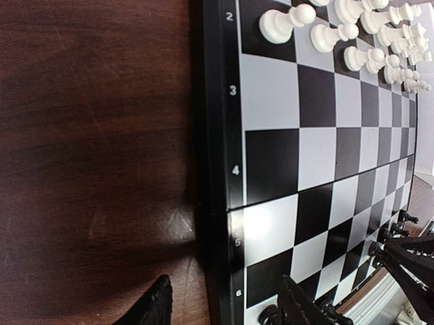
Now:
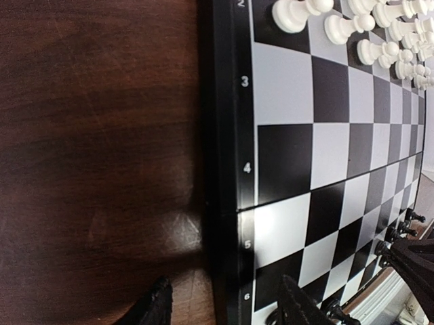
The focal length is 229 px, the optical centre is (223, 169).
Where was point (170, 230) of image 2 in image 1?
[165, 229]
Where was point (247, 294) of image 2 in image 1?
[239, 291]
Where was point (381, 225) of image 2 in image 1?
[372, 226]
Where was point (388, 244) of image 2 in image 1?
[381, 244]
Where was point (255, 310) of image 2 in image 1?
[248, 307]
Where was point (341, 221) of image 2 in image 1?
[330, 222]
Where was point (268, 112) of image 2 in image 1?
[256, 119]
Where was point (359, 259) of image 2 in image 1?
[351, 259]
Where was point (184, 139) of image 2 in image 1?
[177, 144]
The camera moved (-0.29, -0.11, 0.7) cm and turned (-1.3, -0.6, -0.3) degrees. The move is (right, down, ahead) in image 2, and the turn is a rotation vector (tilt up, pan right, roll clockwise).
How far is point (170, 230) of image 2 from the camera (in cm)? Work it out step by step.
In image 1: (165, 229)
Lens distortion: small
Without the rotation = (165, 229) rotated by (1.3, 0.6, 0.3) degrees = (168, 223)
Disparity in y = 223 - 230 = -7 px, too small to triangulate
Estimated depth ≈ 9.2 cm
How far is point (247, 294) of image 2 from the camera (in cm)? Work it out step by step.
In image 1: (239, 291)
Lens distortion: too large to triangulate
Estimated depth ≈ 9.9 cm
